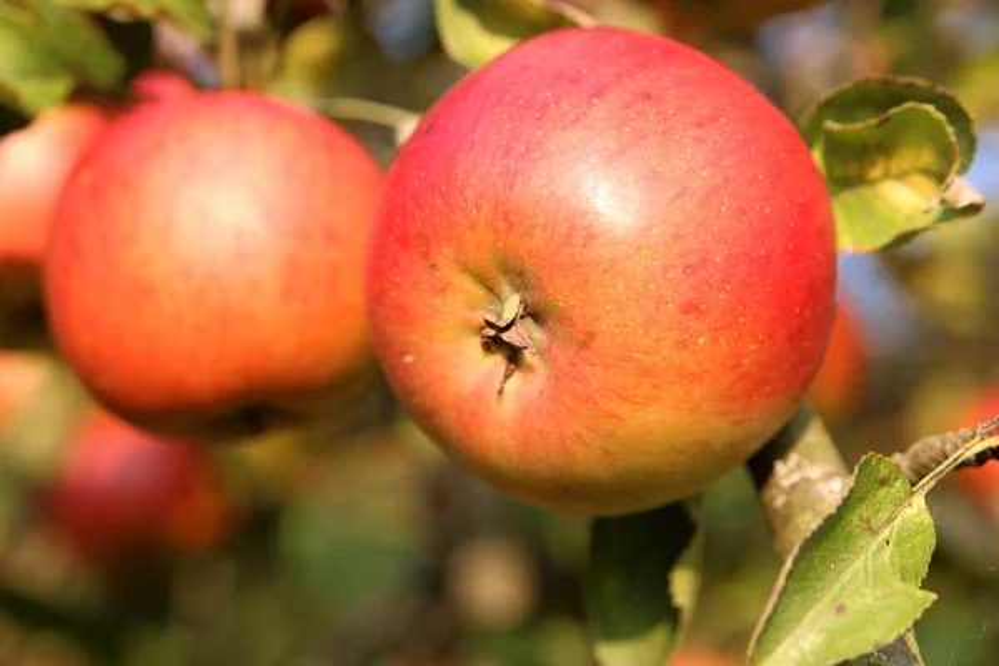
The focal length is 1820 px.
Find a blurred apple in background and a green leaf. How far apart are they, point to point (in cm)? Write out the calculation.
Blurred apple in background: pixel (215, 265), depth ≈ 34.0 cm
Green leaf: pixel (893, 159), depth ≈ 31.9 cm
Difference in the image plane ≈ 12.4 cm
Depth difference = 34.0 - 31.9 = 2.1 cm
Distance = √(difference in the image plane² + depth difference²) = √(12.4² + 2.1²) = 12.6 cm
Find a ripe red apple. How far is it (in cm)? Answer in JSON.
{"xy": [603, 272], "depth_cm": 28.3}
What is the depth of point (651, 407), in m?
0.287
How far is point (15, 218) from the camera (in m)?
0.397
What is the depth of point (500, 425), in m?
0.298
